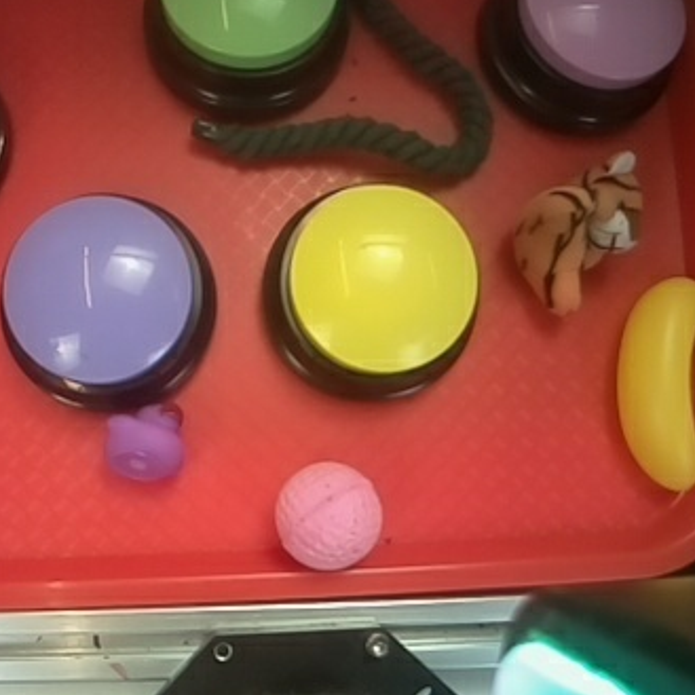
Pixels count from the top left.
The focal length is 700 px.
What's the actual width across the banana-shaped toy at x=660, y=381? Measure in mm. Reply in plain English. The banana-shaped toy at x=660, y=381 is approximately 30 mm in width.
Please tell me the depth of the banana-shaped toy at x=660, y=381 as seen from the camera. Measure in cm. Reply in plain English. From where the picture was taken, the banana-shaped toy at x=660, y=381 is about 28.0 cm away.
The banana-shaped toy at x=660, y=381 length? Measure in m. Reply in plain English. The span of the banana-shaped toy at x=660, y=381 along its longest direction is 0.086 m.
